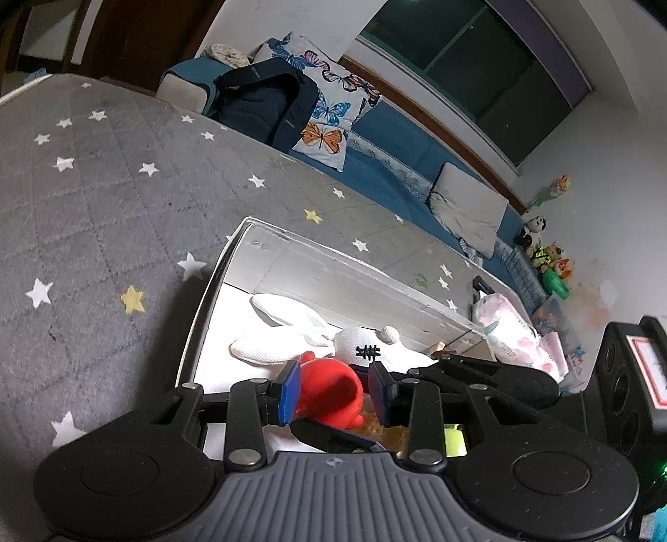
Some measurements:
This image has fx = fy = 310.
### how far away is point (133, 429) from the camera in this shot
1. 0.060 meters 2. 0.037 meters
1.

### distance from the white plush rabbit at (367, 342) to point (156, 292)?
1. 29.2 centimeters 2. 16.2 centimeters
2.

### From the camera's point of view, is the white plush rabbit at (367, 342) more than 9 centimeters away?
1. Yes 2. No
1.

